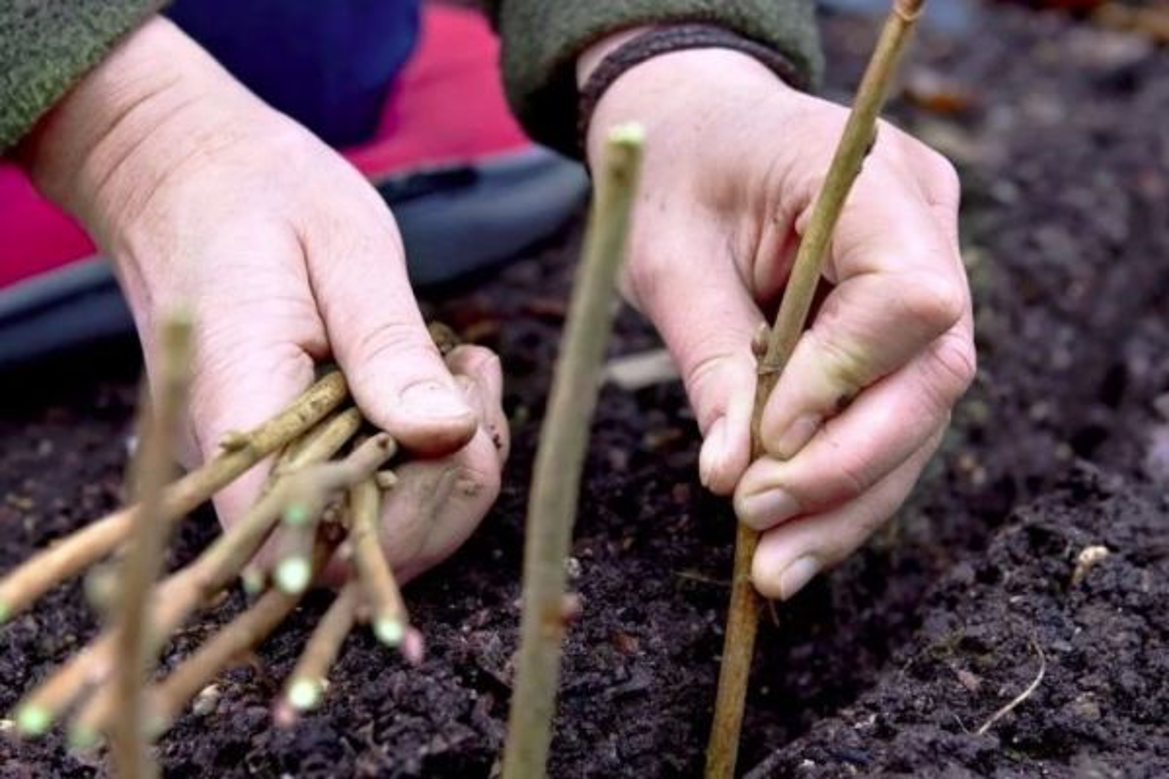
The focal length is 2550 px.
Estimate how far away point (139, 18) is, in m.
0.86
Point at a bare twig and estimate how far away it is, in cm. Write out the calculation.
Location: (184, 593)
Edges: (20, 729), (386, 437)
Apparent size = √((386 - 20)² + (729 - 437)²) = 468 px
Real size ≈ 12.0 cm
Distance from the camera = focal length · real size / apparent size = 2550 · 12.0 / 468 = 65.4 cm
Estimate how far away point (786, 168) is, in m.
0.81
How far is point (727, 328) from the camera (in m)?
0.81
